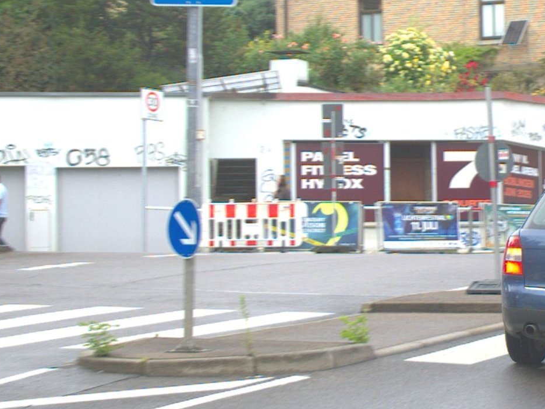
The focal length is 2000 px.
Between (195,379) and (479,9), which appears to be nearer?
(195,379)

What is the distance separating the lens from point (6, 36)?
157ft

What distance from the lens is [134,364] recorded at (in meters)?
13.7

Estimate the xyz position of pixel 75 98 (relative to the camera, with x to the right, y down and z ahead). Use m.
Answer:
(-4.16, -2.23, 42.41)

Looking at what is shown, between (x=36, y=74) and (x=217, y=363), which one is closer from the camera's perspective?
(x=217, y=363)

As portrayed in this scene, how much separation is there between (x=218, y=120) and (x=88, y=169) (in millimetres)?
2958

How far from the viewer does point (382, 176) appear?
43799 millimetres

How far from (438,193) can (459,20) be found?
26.3 meters

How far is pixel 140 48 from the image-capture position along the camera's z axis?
4699cm

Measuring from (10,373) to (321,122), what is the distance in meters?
30.0

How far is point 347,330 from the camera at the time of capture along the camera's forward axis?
16761 millimetres

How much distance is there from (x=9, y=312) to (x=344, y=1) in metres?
54.0

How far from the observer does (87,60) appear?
152ft

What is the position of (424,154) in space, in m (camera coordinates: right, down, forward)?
(3.43, -1.11, 44.95)

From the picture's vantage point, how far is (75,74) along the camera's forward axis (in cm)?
4696

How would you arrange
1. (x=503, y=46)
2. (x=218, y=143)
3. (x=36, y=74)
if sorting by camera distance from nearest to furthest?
1. (x=218, y=143)
2. (x=36, y=74)
3. (x=503, y=46)

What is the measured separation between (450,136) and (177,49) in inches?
353

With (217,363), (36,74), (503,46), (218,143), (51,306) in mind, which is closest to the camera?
(217,363)

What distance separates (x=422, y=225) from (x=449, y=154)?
5847 mm

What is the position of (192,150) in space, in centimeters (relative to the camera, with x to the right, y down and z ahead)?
(-170, -115, 4232)

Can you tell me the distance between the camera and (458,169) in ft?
144

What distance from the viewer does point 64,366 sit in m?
14.5

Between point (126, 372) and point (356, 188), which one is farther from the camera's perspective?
point (356, 188)
